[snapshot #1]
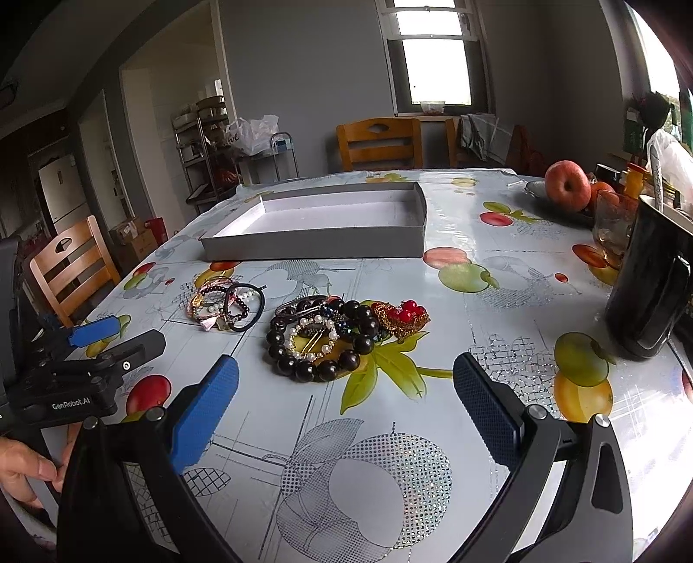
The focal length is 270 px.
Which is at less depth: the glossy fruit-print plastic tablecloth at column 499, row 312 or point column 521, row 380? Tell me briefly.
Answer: point column 521, row 380
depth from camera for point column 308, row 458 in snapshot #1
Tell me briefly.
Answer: 12.3 centimeters or so.
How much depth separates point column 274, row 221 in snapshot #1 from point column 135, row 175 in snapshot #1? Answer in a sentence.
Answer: Point column 135, row 175 in snapshot #1 is 122.6 centimeters farther back.
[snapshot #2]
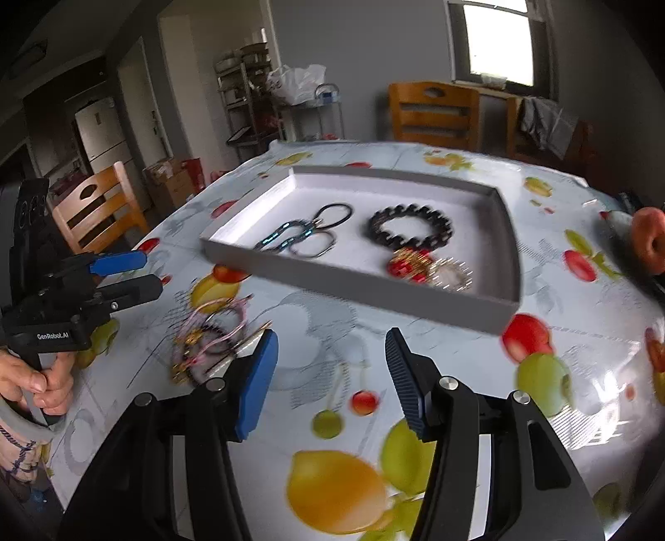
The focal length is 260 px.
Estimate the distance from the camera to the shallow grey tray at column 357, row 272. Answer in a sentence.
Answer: The depth is 17.2 centimeters.
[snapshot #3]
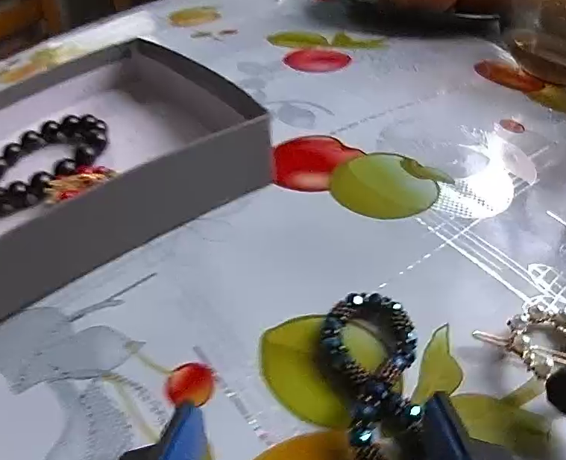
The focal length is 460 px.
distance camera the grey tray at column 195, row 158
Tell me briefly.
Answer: Roughly 18.5 centimeters.
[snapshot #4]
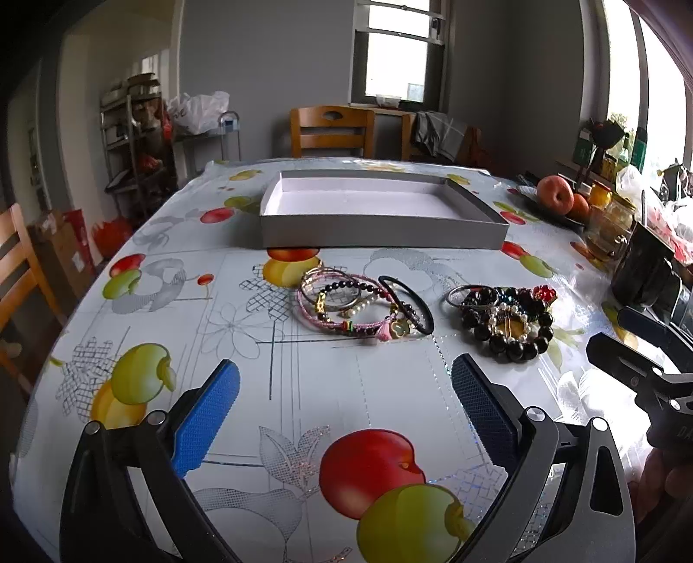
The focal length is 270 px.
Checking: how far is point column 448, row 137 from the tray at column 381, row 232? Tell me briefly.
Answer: Straight line: 114.6 centimeters.
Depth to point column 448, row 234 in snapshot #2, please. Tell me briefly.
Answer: 22.9 centimeters from the camera.
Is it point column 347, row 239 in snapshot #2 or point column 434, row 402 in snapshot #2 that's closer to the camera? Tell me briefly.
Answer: Should be point column 434, row 402 in snapshot #2.
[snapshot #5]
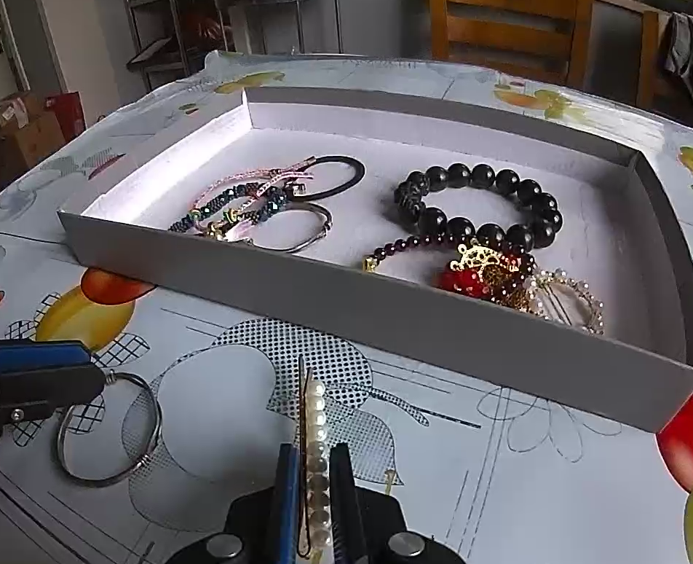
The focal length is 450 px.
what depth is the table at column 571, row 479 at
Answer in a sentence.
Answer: The camera is 12.3 centimeters from the table at column 571, row 479.
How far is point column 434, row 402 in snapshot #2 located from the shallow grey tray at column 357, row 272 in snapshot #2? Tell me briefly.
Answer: Approximately 11.1 centimeters.
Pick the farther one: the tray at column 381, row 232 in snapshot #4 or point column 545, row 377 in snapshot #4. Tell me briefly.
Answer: The tray at column 381, row 232 in snapshot #4, by depth.
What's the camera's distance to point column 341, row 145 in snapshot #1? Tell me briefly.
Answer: Somewhere near 118.9 centimeters.
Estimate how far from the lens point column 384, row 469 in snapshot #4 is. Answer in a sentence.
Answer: I'd estimate 11.1 centimeters.
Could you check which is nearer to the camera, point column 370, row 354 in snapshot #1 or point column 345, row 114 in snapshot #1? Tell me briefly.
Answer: Should be point column 370, row 354 in snapshot #1.
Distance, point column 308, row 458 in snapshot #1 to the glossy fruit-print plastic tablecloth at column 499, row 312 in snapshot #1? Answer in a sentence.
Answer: It's about 17.8 centimeters.
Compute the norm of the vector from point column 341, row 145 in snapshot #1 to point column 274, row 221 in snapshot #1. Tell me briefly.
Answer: About 95.1 centimeters.
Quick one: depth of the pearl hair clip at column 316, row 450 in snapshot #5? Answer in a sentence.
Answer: Its depth is about 12.4 centimeters.
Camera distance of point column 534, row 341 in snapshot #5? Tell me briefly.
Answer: 13.1 centimeters, roughly.
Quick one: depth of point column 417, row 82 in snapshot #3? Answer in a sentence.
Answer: Its depth is about 30.8 centimeters.
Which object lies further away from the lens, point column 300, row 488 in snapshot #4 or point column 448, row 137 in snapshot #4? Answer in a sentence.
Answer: Point column 448, row 137 in snapshot #4 lies farther out.
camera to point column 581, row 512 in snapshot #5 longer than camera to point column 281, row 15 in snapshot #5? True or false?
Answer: False.
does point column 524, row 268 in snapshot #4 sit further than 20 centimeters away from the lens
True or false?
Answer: True.
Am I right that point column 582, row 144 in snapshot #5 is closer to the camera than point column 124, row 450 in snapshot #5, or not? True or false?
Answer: False.
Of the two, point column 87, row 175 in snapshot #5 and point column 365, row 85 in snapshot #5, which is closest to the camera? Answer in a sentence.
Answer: Point column 87, row 175 in snapshot #5 sits closer.
